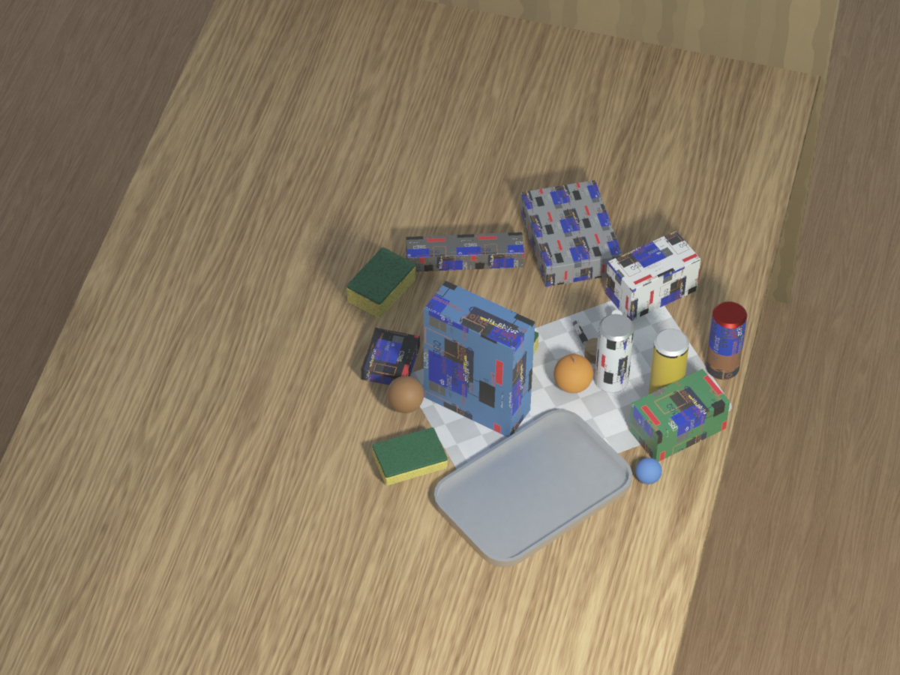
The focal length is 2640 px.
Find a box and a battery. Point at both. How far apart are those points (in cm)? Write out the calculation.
Box: at (389, 356), depth ~ 409.3 cm
Battery: at (580, 331), depth ~ 414.9 cm
Difference in the image plane ~ 30.0 cm
Depth difference = 414.9 - 409.3 = 5.6 cm
Total distance = sqrt(difference in the image plane**2 + depth difference**2) = sqrt(30.0**2 + 5.6**2) = 30.5 cm
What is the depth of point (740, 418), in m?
4.820
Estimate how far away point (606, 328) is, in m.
3.994
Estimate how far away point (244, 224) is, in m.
4.301
